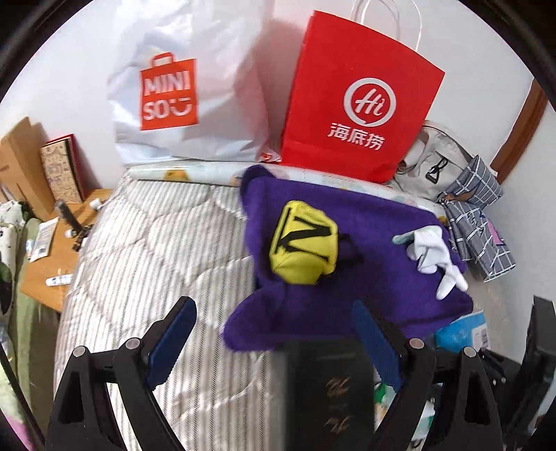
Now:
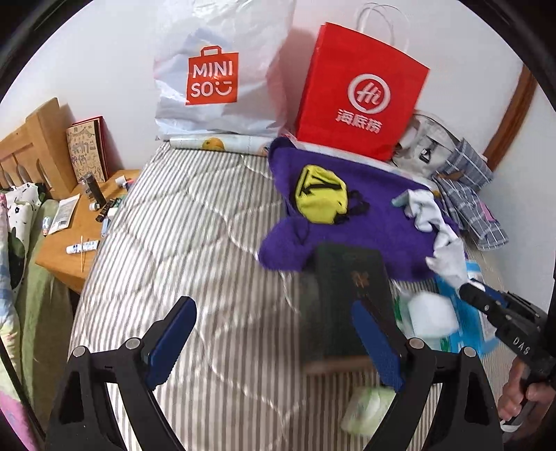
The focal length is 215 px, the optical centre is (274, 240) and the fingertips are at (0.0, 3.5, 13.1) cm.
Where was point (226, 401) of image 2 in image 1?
out of view
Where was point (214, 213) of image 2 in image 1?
[174, 273]
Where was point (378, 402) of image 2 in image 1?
out of view
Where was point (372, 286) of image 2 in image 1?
[351, 391]
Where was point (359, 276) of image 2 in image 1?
[336, 383]
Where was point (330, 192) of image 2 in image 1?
[316, 242]
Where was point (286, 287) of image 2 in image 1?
[257, 369]
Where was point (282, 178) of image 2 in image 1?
[254, 227]
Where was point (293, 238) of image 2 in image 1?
[263, 318]
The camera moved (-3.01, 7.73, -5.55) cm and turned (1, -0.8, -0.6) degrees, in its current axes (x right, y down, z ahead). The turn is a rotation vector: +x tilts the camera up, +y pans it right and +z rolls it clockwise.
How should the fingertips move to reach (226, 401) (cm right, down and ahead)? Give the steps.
Match in image 1: out of view, so can't triangulate
Depth by eye ≈ 15.5 cm
Right of the camera ≈ -4.5 cm
Down from the camera ≈ 15.1 cm
From the fingertips = (right, down, depth) - fingertips = (-4.5, 15.1, 15.5) - (0.0, 3.5, 13.1) = (-4.5, 11.6, 2.4) cm
Between the fingers? no
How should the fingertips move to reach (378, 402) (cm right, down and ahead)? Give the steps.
Match in image 1: out of view, so can't triangulate
Depth by eye ≈ 14.6 cm
Right of the camera ≈ 10.1 cm
Down from the camera ≈ 15.8 cm
From the fingertips = (right, down, depth) - fingertips = (10.1, 15.8, 14.6) - (0.0, 3.5, 13.1) = (10.1, 12.3, 1.5) cm
Between the fingers? no
